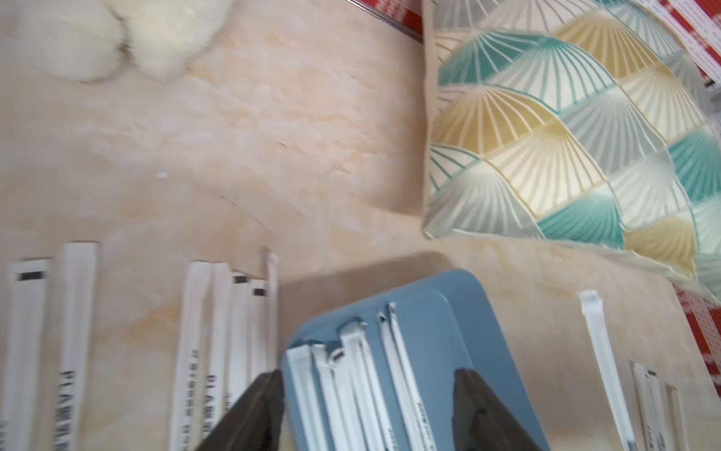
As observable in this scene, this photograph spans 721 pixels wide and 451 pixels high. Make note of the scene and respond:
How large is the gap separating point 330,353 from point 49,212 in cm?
19.6

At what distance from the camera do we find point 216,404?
200 mm

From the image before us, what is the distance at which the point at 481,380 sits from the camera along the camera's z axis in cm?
9.0

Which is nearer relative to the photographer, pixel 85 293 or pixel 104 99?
pixel 85 293

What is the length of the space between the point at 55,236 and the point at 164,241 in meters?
0.055

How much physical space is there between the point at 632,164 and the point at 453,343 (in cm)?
21.6

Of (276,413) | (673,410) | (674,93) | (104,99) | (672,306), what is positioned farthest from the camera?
(672,306)

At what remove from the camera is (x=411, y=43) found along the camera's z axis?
456 mm

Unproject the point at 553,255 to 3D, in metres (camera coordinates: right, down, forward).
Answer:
(0.259, 0.037, 0.425)

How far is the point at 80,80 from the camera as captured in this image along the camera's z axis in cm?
21.6

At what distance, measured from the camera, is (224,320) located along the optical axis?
21.8 cm

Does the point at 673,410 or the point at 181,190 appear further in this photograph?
the point at 673,410

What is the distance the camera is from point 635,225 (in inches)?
11.71

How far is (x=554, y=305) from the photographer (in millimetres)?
388

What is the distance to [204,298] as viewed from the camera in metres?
0.217

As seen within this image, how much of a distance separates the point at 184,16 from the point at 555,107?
0.980 ft

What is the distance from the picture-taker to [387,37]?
1.423 feet

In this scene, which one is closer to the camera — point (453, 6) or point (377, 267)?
point (377, 267)

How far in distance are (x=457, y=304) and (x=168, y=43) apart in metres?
0.320

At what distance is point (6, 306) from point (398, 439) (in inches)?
9.82

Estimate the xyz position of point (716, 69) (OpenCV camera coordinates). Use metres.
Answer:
(0.629, -0.259, 0.537)

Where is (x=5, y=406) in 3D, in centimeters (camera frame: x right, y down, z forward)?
(-17.2, 8.2, 16.2)

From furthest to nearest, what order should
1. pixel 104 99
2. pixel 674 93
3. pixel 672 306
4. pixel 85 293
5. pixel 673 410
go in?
pixel 672 306 → pixel 673 410 → pixel 674 93 → pixel 104 99 → pixel 85 293
